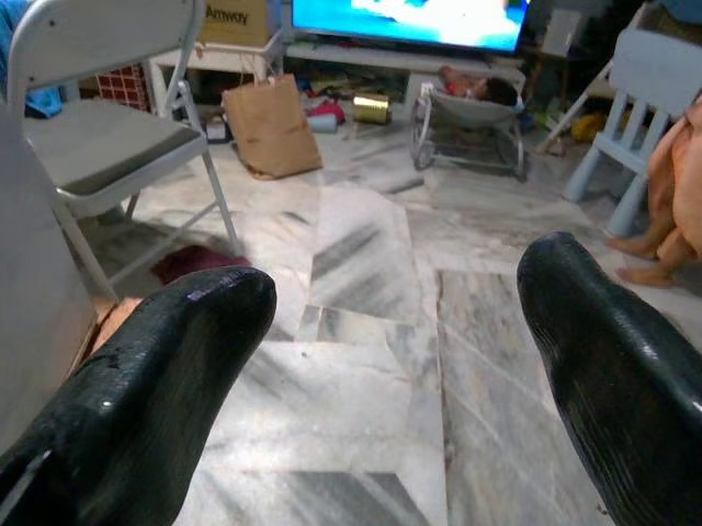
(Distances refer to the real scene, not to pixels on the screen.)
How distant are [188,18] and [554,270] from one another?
992mm

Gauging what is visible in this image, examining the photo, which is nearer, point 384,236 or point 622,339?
point 622,339

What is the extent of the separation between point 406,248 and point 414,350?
1.313 feet

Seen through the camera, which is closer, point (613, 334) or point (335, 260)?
point (613, 334)

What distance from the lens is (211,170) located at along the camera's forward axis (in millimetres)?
1115

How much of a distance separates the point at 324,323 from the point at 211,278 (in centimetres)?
102.0

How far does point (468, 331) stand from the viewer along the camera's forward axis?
1118 millimetres

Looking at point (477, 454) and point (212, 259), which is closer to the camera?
point (477, 454)

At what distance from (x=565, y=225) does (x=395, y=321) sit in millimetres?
824

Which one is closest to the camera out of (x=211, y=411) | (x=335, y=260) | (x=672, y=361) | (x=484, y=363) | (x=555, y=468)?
(x=672, y=361)

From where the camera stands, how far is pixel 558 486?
0.839 m

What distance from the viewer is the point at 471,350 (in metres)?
1.070

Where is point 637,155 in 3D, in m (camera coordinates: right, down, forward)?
(0.948, -0.339, 1.461)

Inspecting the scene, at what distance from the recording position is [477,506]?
2.613 ft

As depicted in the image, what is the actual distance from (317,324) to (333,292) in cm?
12.6

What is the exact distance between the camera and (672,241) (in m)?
1.297

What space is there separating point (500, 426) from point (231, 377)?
0.955 m

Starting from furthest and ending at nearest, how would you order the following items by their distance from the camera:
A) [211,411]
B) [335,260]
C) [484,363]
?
[335,260], [484,363], [211,411]

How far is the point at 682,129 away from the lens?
1222 mm

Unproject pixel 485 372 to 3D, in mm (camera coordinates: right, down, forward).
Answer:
(310, 263, 1023)

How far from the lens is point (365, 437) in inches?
34.48

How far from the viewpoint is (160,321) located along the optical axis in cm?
6.7

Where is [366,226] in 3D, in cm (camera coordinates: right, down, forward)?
(5.3, -10.2, 144.3)
